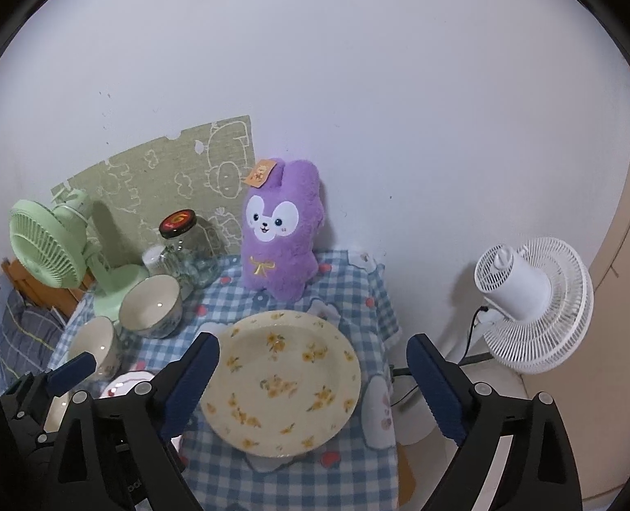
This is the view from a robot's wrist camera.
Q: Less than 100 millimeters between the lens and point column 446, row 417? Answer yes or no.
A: Yes
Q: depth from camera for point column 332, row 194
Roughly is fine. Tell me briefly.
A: 433 millimeters, roughly.
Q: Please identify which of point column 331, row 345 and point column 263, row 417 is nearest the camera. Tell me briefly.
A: Point column 263, row 417, by the look of it.
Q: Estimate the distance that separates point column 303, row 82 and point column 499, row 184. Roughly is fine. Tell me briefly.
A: Best guess: 418 millimeters.
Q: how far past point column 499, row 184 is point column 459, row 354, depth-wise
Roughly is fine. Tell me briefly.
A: About 98 millimeters.
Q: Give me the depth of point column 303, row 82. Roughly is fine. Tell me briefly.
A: Roughly 309 millimeters.
